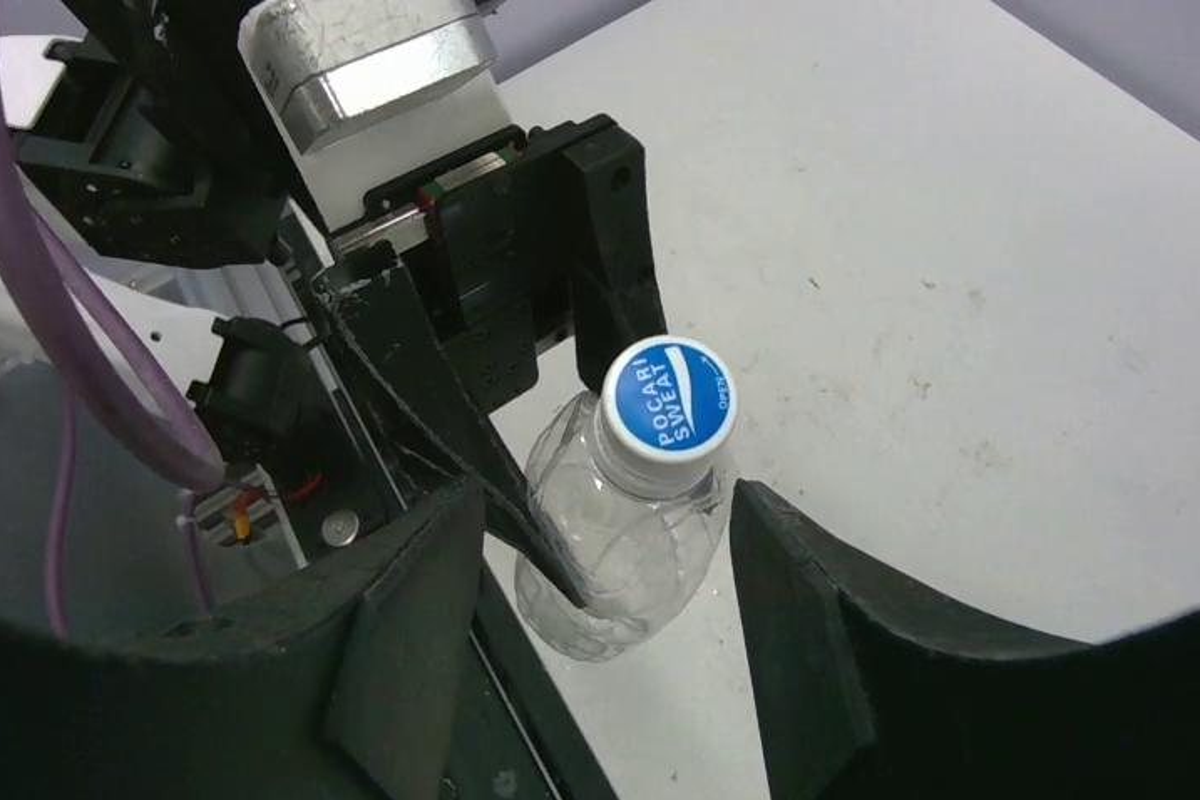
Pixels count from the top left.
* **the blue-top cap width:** 1.1 inches.
